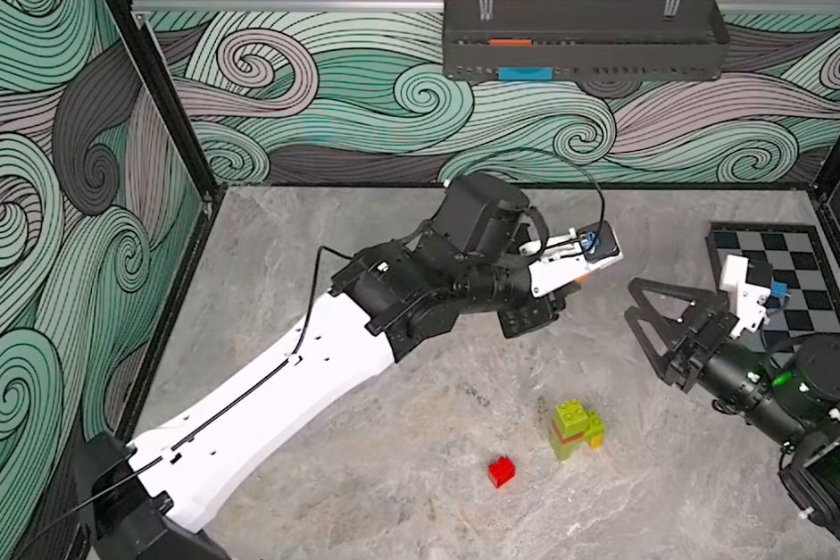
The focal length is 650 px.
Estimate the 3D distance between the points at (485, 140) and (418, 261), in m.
0.686
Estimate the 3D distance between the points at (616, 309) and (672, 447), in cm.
23.6
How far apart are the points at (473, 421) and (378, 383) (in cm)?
15.7
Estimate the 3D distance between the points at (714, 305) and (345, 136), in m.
0.844
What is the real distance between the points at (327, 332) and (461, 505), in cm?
49.0
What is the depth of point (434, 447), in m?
0.910
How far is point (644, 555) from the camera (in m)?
0.818
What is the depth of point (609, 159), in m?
1.250
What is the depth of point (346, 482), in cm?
87.7
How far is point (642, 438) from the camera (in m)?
0.918
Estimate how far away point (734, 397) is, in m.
0.606
